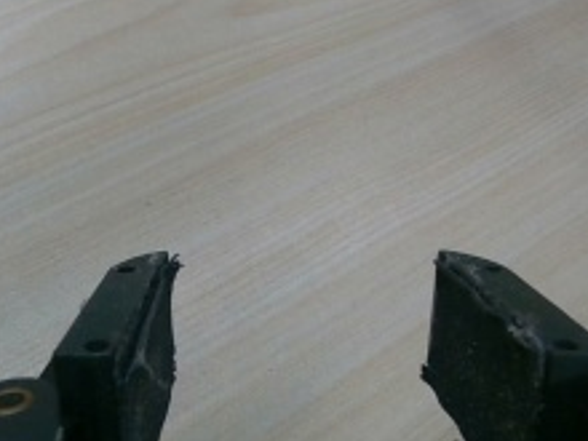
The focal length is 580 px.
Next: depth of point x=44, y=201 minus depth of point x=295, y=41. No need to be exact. About -0.06 m.
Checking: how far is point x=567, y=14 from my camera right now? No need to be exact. About 0.27 m.
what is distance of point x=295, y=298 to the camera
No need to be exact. About 0.17 m.
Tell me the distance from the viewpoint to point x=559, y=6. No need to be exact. About 0.27 m.
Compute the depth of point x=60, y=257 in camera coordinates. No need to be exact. About 0.16 m.
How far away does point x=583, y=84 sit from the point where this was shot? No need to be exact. About 0.25 m.
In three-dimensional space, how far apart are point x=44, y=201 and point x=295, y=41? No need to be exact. About 0.11 m.
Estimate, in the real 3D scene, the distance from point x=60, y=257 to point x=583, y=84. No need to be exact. About 0.22 m.
